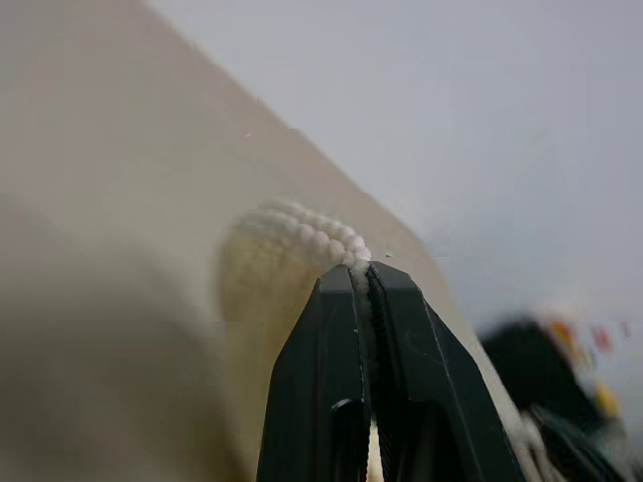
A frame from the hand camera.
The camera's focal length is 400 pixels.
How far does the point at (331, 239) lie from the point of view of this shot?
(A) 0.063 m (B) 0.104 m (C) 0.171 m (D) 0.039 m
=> (B) 0.104 m
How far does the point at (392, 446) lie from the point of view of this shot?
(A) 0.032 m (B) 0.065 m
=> (B) 0.065 m
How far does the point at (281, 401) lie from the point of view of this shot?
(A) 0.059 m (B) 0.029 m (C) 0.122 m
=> (A) 0.059 m
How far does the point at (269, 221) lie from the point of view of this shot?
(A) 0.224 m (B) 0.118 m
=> (B) 0.118 m
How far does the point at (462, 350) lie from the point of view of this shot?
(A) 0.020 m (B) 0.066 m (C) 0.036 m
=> (B) 0.066 m
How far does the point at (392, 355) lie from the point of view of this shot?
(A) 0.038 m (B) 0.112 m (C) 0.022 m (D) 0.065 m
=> (D) 0.065 m
